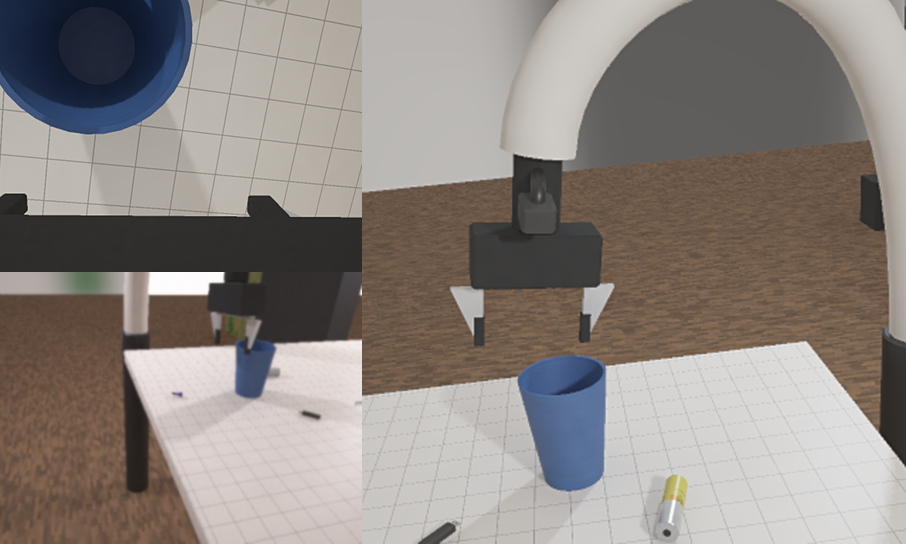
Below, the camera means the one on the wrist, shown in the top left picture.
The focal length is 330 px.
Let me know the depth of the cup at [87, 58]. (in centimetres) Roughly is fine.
approximately 24 cm
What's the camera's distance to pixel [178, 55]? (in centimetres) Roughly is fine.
approximately 15 cm
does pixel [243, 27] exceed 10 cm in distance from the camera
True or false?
true
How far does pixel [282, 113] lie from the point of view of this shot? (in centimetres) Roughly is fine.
approximately 28 cm
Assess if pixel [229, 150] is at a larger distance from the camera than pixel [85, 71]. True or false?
true
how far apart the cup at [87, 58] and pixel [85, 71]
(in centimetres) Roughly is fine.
approximately 1 cm
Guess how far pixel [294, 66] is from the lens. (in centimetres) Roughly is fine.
approximately 28 cm
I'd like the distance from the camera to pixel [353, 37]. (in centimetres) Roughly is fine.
approximately 28 cm
